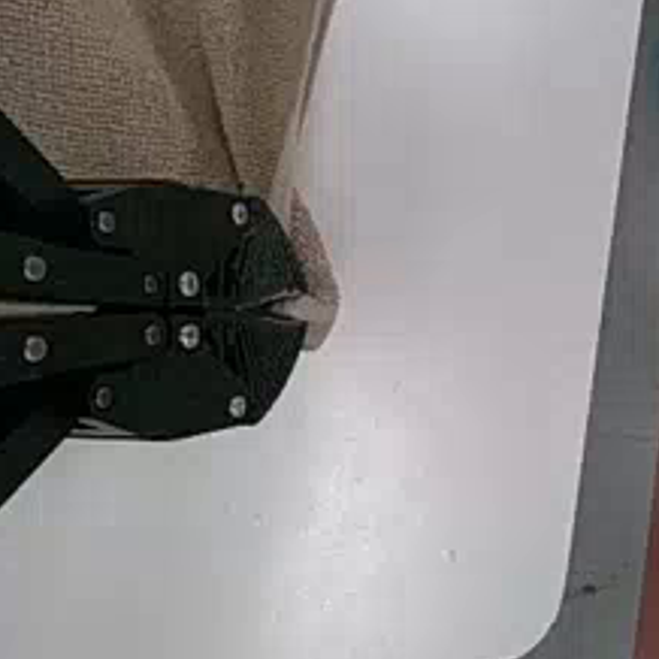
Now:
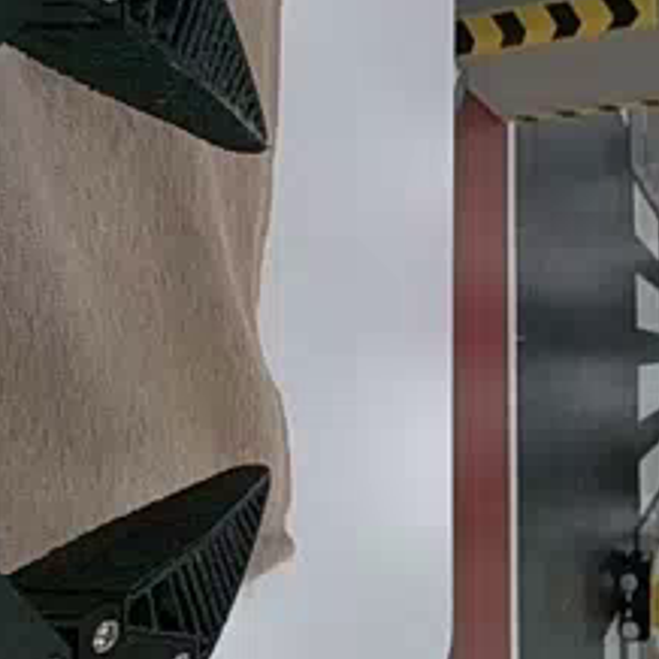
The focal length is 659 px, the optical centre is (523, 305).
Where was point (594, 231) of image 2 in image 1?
out of view
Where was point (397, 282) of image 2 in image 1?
[531, 161]
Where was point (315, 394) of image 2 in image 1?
[389, 246]
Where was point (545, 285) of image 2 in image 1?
out of view
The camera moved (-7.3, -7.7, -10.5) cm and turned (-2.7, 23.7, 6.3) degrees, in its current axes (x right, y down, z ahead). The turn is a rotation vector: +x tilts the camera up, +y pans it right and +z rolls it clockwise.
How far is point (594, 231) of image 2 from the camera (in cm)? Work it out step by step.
Match in image 1: out of view, so can't triangulate
Estimated depth: about 493.5 cm
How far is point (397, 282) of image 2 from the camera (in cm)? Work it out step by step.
Match in image 1: (531, 161)
Lens distortion: small
Corrected for the turn = (531, 161) rotated by (2.7, -23.7, -6.3) degrees = (222, 129)
Parallax in x = 222 - 397 = -175 px
Pixels from centre = 222 - 523 = -301 px
Depth = (focal length * move right - pixels from centre * move ahead) / parallax = (659 * (-7.3) - (-301) * (-10.5)) / (-175) = (-4810.7 - 3160.5) / (-175) = -7971.2 / (-175) = 45.5 cm
